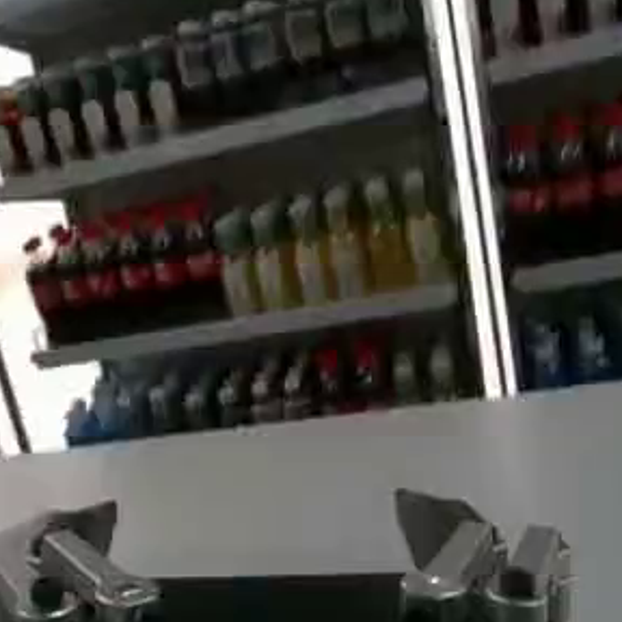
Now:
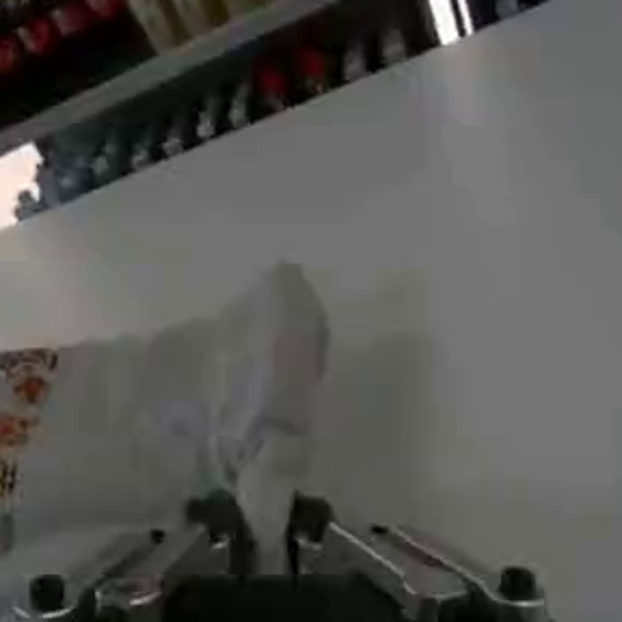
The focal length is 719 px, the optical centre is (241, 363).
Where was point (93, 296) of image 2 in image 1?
[167, 532]
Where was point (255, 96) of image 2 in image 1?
[310, 371]
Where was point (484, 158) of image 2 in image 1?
[522, 505]
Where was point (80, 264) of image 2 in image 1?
[157, 499]
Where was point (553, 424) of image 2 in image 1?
out of view
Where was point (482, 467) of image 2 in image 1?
out of view
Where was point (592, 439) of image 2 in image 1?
out of view
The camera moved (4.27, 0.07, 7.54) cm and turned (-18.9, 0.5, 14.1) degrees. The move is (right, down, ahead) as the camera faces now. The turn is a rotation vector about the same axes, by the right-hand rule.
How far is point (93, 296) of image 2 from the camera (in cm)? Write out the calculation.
Match in image 1: (167, 532)
Lens distortion: small
Without the rotation = (167, 532) rotated by (18.9, -0.5, -14.1) degrees = (176, 307)
Shift in x = 176 - 93 = 83 px
Pixels from centre = 176 - 241 = -65 px
Depth = (focal length × move right - pixels from centre × move ahead) / shift = (719 × 4.27 - (-65) × 7.54) / 83 = (3070.13 - (-490.1)) / 83 = 3560.23 / 83 = 42.9 cm
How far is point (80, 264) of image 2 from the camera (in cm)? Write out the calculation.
Match in image 1: (157, 499)
Lens distortion: small
Without the rotation = (157, 499) rotated by (18.9, -0.5, -14.1) degrees = (158, 279)
Shift in x = 158 - 80 = 78 px
Pixels from centre = 158 - 241 = -83 px
Depth = (focal length × move right - pixels from centre × move ahead) / shift = (719 × 4.27 - (-83) × 7.54) / 78 = (3070.13 - (-625.82)) / 78 = 3695.95 / 78 = 47.4 cm
